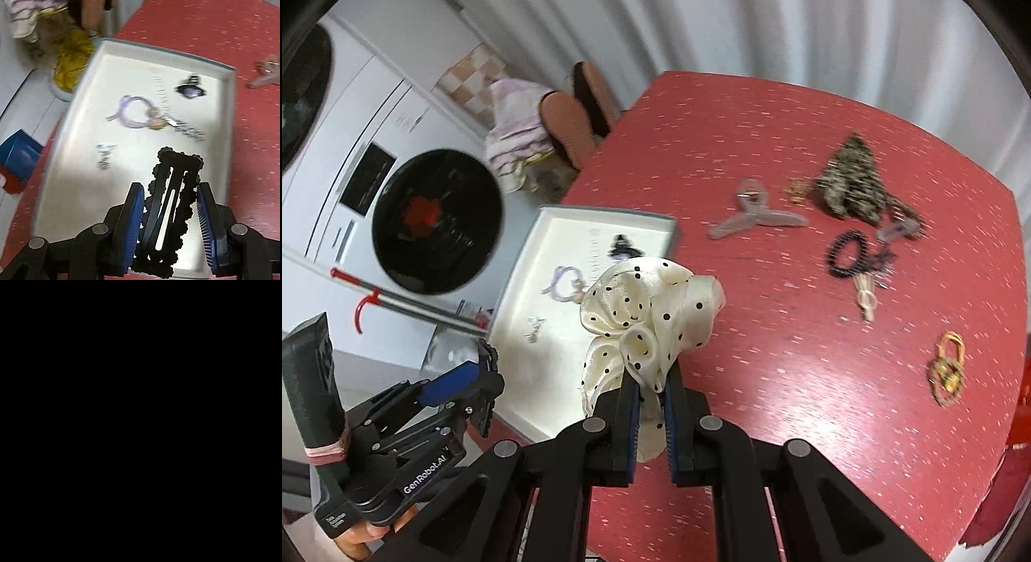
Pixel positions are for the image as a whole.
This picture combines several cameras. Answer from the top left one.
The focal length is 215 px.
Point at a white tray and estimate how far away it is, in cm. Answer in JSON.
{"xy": [223, 139], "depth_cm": 28.0}
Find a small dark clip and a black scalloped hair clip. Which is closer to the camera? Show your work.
Small dark clip: at (190, 89), depth ≈ 29.4 cm
Black scalloped hair clip: at (170, 209), depth ≈ 11.4 cm
Depths: 11.4 < 29.4
Closer to the camera: black scalloped hair clip
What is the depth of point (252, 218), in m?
0.259
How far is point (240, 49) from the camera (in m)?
0.371
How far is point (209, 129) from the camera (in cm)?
29.4
